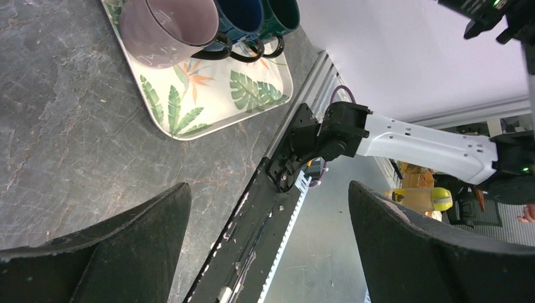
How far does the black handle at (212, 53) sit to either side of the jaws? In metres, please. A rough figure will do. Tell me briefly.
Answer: Something like 0.07 metres to the left.
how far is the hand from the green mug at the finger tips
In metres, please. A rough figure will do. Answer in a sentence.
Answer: It measures 0.39 metres.
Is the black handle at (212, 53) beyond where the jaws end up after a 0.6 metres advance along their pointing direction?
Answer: No.
